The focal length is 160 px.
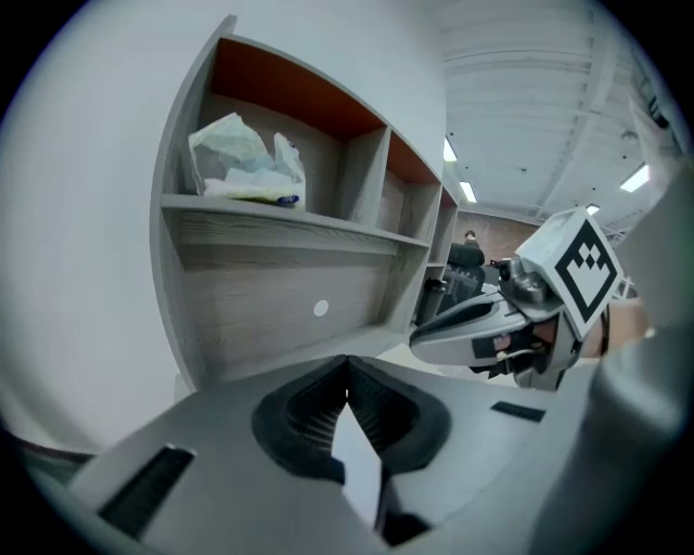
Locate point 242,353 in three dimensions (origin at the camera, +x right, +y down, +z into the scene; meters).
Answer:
(-0.244, 0.181, 0.325)

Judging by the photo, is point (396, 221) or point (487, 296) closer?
point (487, 296)

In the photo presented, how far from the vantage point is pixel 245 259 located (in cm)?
28.2

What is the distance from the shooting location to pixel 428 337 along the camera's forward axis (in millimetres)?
138

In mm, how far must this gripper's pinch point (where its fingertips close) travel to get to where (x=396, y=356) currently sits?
413

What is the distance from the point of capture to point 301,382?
72mm

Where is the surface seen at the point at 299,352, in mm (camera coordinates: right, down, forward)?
(-129, 211, 420)

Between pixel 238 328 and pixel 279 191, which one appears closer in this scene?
pixel 279 191

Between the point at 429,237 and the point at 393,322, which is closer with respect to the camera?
the point at 429,237

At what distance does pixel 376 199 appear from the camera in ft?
0.945

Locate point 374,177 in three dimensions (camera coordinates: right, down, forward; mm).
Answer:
(54, -191, 282)

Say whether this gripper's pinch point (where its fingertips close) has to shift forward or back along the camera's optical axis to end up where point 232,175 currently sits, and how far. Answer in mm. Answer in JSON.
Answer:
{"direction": "forward", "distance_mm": 30}

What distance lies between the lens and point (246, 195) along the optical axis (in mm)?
157

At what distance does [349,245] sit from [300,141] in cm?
26.9

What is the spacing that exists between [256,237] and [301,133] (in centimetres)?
23.3

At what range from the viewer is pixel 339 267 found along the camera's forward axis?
44.6cm

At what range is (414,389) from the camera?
6.2 centimetres

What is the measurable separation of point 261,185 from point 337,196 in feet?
0.746

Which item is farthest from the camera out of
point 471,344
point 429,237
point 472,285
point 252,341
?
point 472,285

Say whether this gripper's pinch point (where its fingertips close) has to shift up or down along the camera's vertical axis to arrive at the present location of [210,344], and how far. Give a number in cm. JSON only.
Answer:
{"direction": "down", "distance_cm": 8.9}

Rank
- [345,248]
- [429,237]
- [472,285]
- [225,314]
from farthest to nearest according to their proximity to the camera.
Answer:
[472,285] → [429,237] → [345,248] → [225,314]

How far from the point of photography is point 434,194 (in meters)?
0.469

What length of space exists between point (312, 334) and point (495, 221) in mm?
5618

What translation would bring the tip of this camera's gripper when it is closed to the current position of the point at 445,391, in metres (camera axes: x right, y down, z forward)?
(0.036, -0.002, -0.052)

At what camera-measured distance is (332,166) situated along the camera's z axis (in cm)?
33.5

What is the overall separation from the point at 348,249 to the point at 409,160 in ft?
0.945

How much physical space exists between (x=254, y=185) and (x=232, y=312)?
0.258 metres
